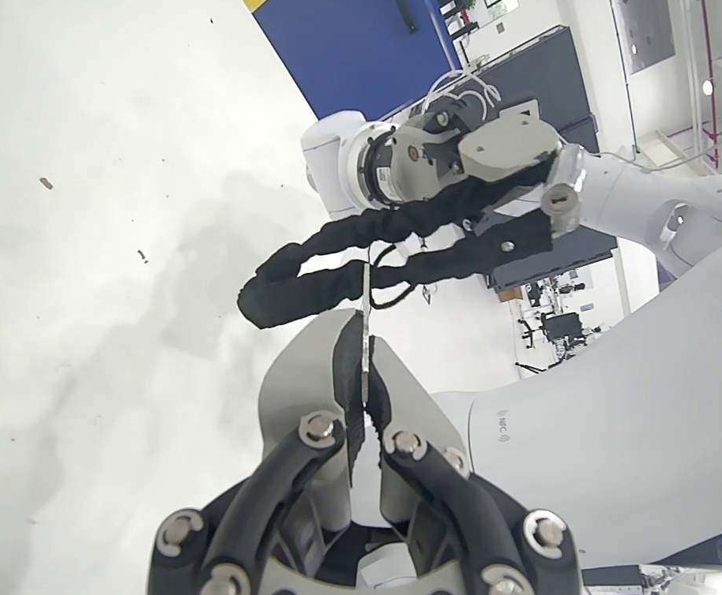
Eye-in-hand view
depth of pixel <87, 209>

about 30 centimetres

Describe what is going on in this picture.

A gripper with dark linkages and grey fingers is holding a thin, narrow object upright near a loop of black fabric-like material. Behind the loop is a white and grey robot arm, and more white robot parts fill the right side. A pale surface with a few dark specks covers the left, and a room with equipment can be seen in the background.

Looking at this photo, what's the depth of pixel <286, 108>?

about 65 centimetres

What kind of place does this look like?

It looks like an indoor lab or workshop with robot equipment.

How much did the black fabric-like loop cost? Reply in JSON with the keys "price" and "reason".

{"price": null, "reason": "The photo does not show what the loop cost."}

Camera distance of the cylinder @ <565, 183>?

about 20 centimetres

